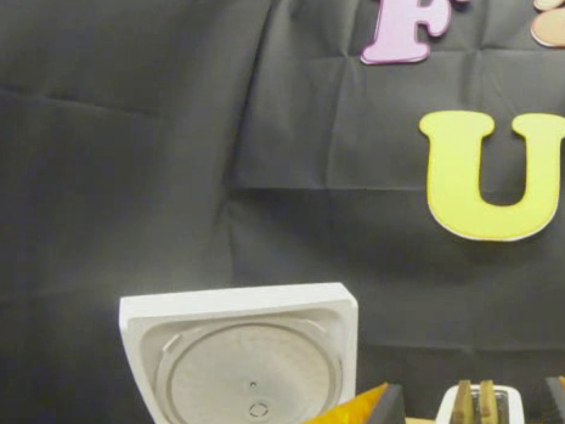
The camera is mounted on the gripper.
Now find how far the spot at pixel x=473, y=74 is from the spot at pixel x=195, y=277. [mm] That's roughly 894 millimeters.
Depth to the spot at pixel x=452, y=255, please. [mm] It's about 797 millimeters away.
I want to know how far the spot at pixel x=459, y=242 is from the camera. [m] Maybe 0.791 meters.
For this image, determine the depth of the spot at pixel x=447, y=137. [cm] Roughly 82.7 centimeters from the viewpoint.
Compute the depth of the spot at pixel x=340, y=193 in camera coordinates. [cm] I'd estimate 94.2 centimeters.
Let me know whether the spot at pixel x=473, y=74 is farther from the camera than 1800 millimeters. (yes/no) No
